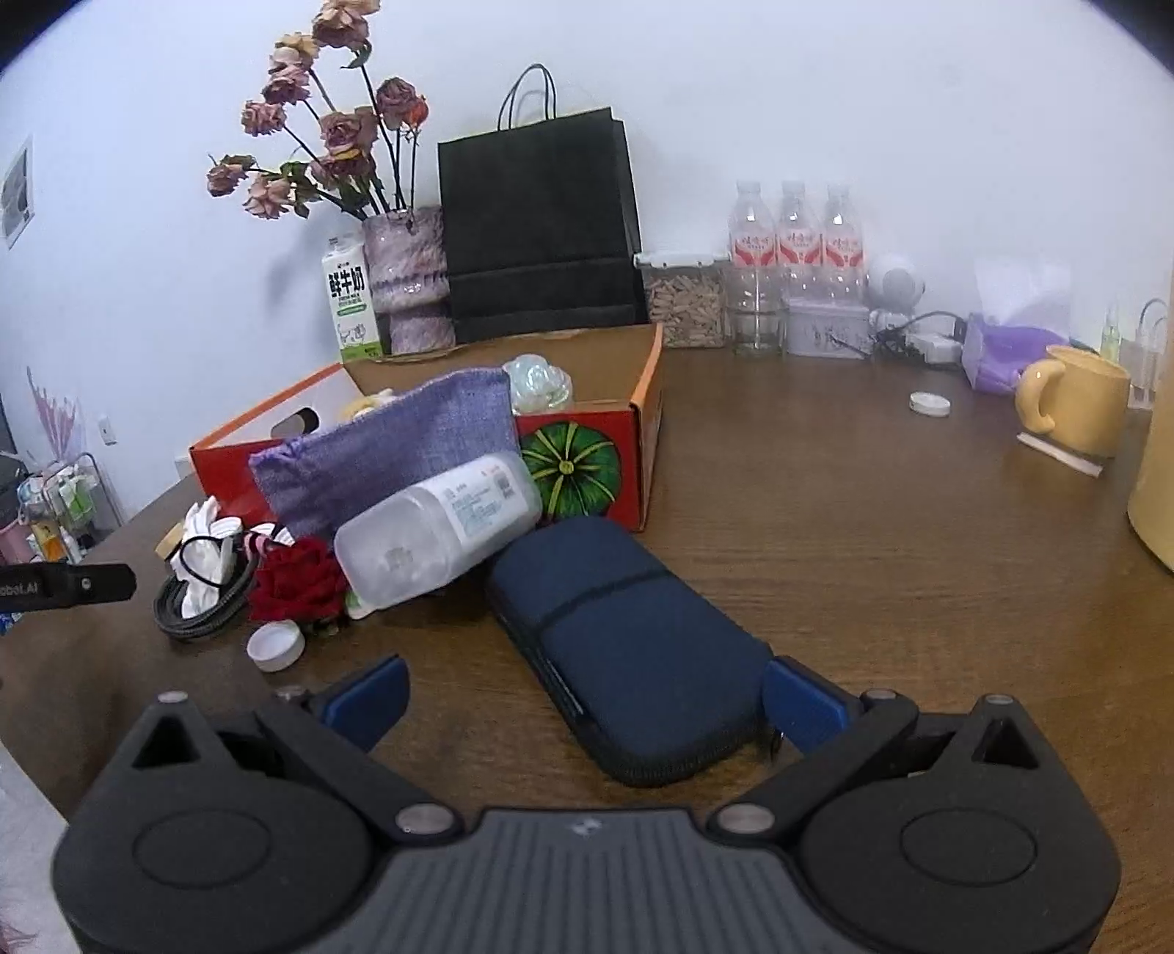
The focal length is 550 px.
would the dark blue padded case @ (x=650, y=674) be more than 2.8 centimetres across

Yep

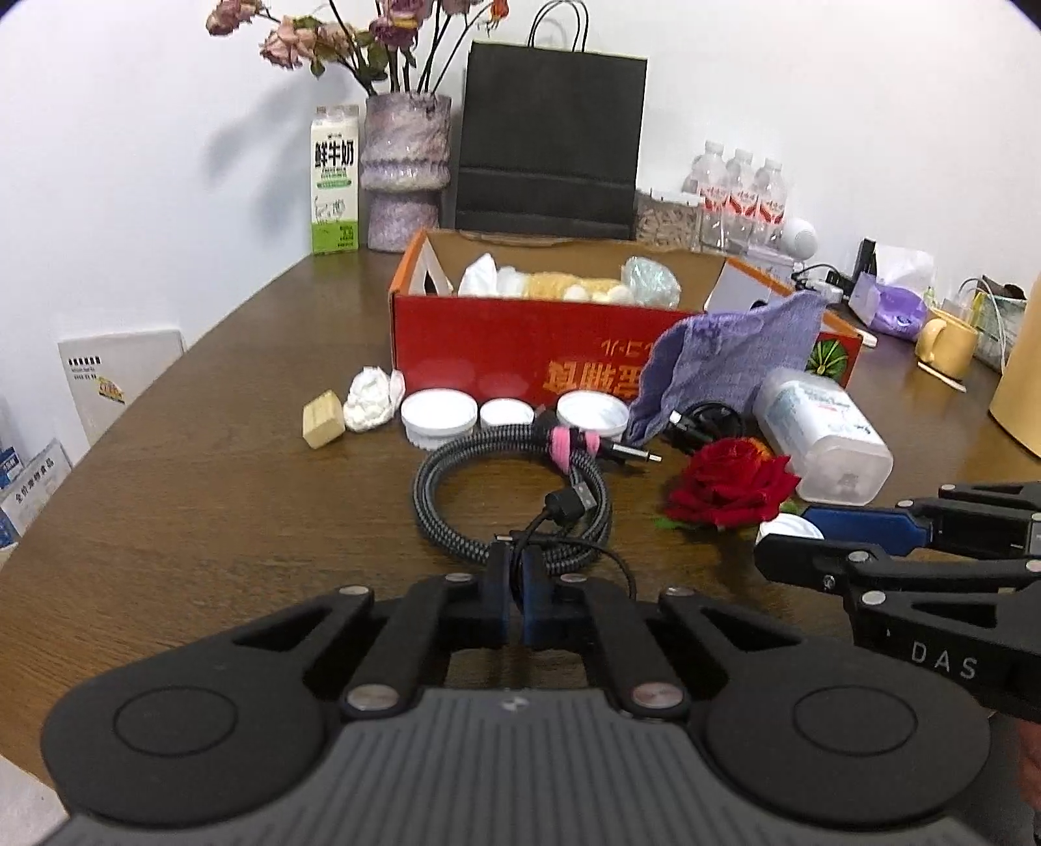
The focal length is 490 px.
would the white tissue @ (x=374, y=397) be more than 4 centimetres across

Nope

